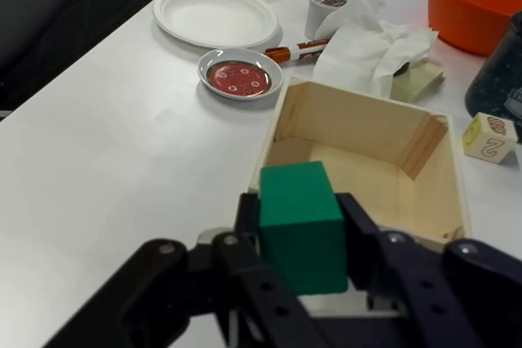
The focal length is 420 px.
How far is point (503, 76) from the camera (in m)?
0.39
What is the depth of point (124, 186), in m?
0.32
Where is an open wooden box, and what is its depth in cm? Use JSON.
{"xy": [353, 114], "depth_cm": 34.5}
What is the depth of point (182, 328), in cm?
12.0
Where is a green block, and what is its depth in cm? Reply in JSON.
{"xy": [303, 226], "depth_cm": 14.3}
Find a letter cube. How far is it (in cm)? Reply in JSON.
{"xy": [488, 139], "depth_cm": 37.0}
